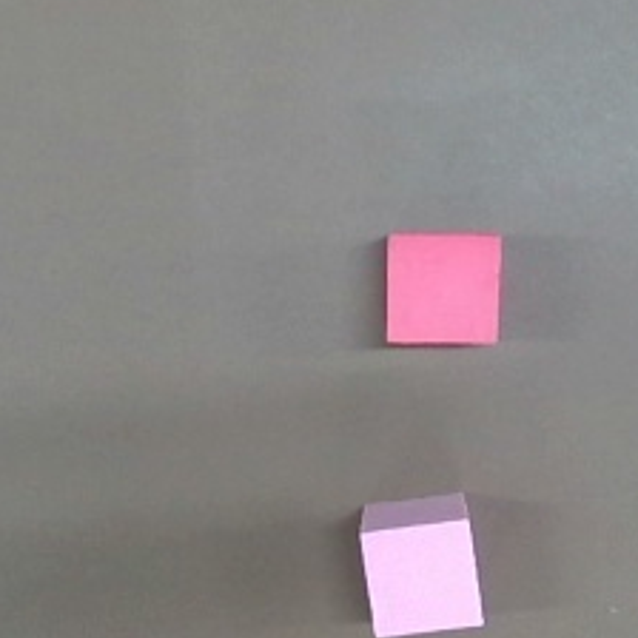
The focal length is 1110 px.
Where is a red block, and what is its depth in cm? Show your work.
Location: (442, 286)
Opposite edges: (385, 290), (499, 290)
Size in pixels = 499 − 385 = 114 px
Actual size ≈ 6.0 cm
Depth = focal length × actual size ÷ size in pixels = 1110 × 6.0 ÷ 114 = 58.4 cm
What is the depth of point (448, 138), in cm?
64.0
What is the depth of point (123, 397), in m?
0.66
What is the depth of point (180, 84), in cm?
64.7
